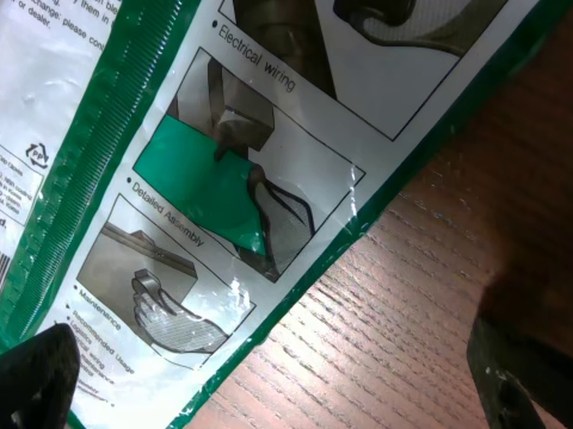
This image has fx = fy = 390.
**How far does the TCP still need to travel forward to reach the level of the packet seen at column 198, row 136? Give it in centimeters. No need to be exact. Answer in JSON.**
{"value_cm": 3}

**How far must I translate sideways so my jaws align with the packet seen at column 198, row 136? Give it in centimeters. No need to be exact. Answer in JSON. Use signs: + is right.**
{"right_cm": -2}

